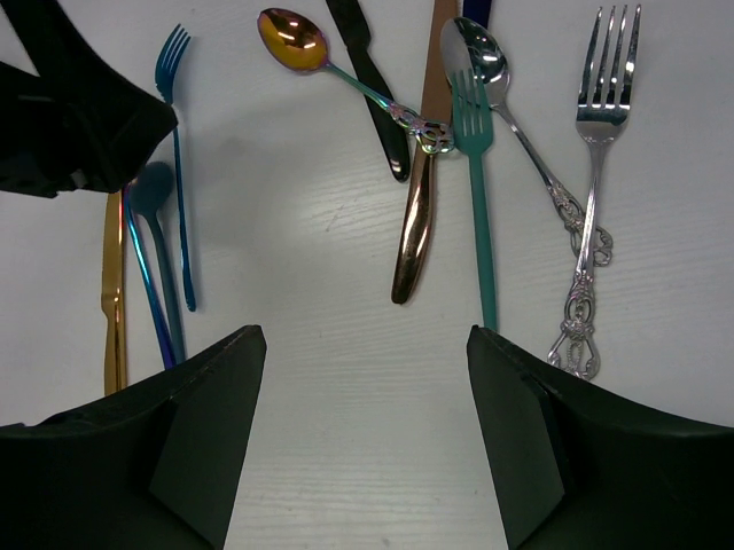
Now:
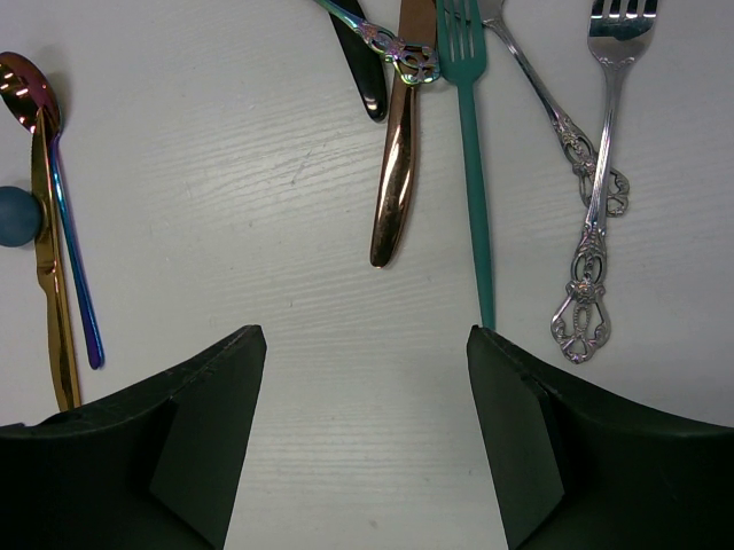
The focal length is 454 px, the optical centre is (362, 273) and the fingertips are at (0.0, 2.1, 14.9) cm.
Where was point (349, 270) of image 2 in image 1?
[372, 307]
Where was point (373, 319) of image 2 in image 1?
[392, 350]
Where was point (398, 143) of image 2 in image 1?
[418, 201]
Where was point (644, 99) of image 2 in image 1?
[622, 171]
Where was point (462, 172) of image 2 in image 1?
[472, 225]
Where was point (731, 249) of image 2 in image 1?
[700, 296]
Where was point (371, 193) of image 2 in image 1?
[394, 241]
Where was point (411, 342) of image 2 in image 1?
[425, 371]
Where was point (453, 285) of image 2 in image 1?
[463, 322]
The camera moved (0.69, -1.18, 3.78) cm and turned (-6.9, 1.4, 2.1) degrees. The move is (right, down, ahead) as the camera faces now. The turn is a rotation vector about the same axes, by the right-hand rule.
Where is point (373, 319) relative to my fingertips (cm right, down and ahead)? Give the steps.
In image 1: (392, 350)
Lens distortion: small
Corrected for the turn = (392, 350) rotated by (6.9, -1.4, -2.1) degrees = (382, 294)
Shift in y = 294 - 319 = -25 px
Pixels from centre = 294 - 273 = 21 px
Depth = (focal length * move down - pixels from centre * move ahead) / shift = (454 * (-1.18) - 21 * 3.78) / (-25) = (-535.72 - 79.38) / (-25) = -615.1 / (-25) = 24.6 cm
Right of the camera = (x - centre x) * depth / focal length = (373 - 362) * 24.6 / 454 = 0.6 cm
Down from the camera = (y - centre y) * depth / focal length = (319 - 273) * 24.6 / 454 = 2.5 cm
From the fingertips = (right, down, depth) - fingertips = (0.6, 2.5, 24.6) - (0.0, 2.1, 14.9) = (0.6, 0.4, 9.7) cm
Between the fingers? no
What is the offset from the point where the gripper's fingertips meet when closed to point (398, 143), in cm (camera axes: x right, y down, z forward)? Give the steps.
In image 1: (418, 201)
Lens distortion: small
Corrected for the turn = (418, 201) rotated by (6.9, -1.4, -2.1) degrees = (404, 142)
Shift in x = 404 - 398 = 6 px, too small to triangulate
Depth ~ 22.8 cm
Right of the camera = (x - centre x) * depth / focal length = (398 - 362) * 22.8 / 454 = 1.8 cm
Down from the camera = (y - centre y) * depth / focal length = (143 - 273) * 22.8 / 454 = -6.5 cm
From the fingertips = (right, down, depth) - fingertips = (1.8, -6.5, 22.8) - (0.0, 2.1, 14.9) = (1.8, -8.6, 7.9) cm
Between the fingers? no
